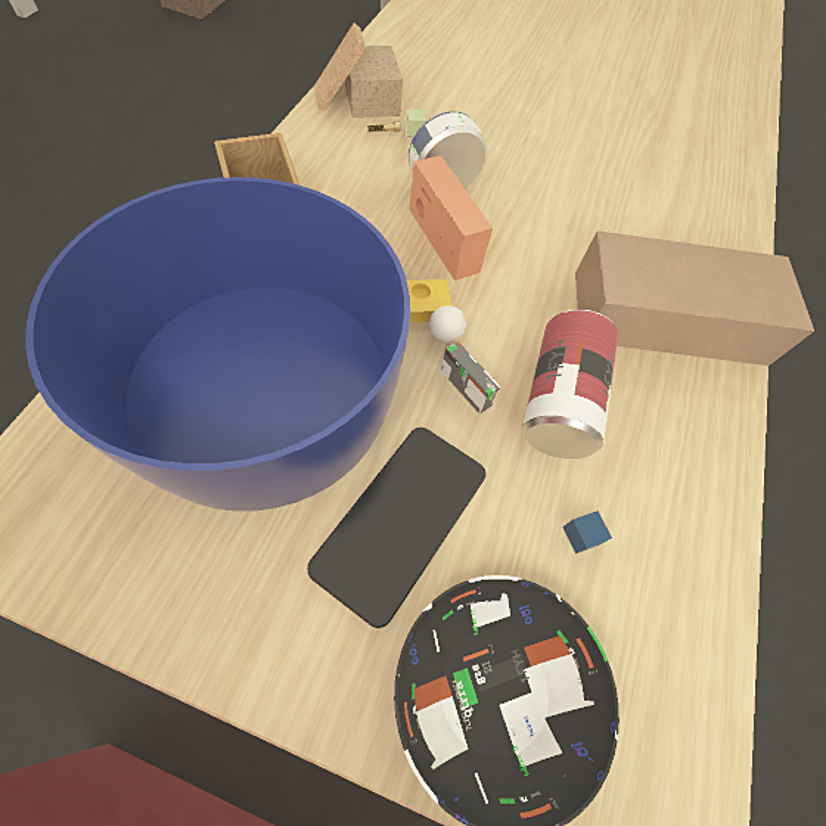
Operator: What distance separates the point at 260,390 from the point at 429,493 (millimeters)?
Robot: 178 mm
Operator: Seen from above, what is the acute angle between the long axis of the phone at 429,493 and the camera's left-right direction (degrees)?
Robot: 55 deg
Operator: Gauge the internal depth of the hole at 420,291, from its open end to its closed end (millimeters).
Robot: 8 mm
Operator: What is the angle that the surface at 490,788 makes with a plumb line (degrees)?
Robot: 49 deg
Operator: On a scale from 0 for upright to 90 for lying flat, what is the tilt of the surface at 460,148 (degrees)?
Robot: 0 deg
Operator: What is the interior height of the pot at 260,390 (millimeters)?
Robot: 115 mm
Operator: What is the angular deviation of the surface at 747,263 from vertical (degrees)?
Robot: 90 deg
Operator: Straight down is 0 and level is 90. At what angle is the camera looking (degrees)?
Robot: 28 deg
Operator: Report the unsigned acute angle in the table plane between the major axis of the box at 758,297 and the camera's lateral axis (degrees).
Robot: 6 deg
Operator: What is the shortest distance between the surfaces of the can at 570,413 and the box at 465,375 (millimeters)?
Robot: 27 mm
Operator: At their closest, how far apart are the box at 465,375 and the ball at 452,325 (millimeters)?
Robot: 16 mm
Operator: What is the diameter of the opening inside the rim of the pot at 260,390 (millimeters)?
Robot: 246 mm
